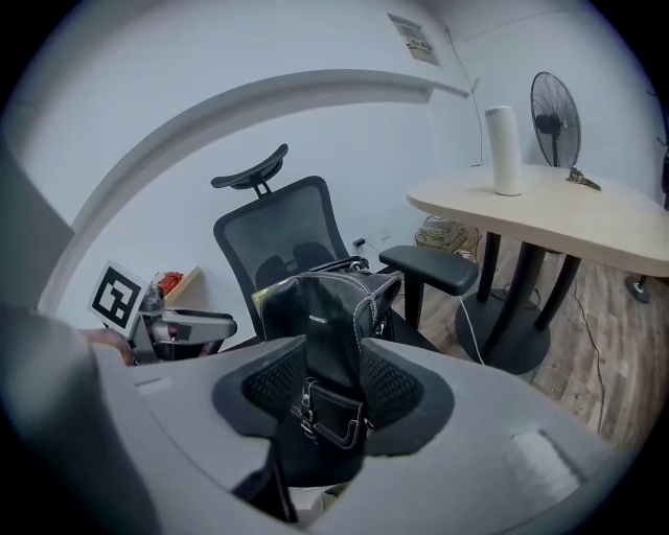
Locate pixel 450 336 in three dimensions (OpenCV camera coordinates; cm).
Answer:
(61.1, 38.1, 69.1)

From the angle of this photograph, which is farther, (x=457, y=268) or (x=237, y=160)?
(x=237, y=160)

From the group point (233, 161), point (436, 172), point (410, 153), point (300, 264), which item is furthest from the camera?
point (436, 172)

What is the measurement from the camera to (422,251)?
1.006ft

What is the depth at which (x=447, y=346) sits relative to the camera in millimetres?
656

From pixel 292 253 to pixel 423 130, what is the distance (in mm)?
1377

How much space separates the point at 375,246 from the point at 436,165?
2.928ft

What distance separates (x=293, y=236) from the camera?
59.7 cm

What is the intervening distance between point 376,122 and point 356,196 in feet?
1.761

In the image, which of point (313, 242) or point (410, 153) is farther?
point (410, 153)

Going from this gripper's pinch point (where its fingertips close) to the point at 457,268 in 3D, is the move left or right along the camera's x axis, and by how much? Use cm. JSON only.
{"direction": "right", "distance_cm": 19.9}

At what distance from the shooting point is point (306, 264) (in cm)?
57.6

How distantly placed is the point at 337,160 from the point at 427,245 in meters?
0.903

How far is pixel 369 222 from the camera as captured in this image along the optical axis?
1.058m

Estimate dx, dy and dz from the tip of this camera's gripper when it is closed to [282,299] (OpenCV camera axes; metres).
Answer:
(-0.082, 0.005, 0.151)

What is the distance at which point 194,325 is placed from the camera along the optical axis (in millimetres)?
148

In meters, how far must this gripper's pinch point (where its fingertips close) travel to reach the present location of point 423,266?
0.227

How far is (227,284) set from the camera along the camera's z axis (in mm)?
863

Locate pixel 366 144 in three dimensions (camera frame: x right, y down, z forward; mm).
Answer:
(198, -767, 851)

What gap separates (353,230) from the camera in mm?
1040

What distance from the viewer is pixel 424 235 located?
3.746 feet

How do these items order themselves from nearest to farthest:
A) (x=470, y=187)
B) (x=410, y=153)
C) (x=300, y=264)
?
(x=470, y=187) → (x=300, y=264) → (x=410, y=153)

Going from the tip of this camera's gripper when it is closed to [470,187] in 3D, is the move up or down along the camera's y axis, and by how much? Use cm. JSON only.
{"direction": "up", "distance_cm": 25.0}

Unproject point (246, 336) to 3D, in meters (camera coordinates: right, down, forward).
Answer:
(-0.667, 0.537, 1.036)

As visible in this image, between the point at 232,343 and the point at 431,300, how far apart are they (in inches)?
57.88

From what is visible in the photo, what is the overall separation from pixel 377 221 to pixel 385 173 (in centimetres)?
33.2

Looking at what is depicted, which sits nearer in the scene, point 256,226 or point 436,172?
point 256,226
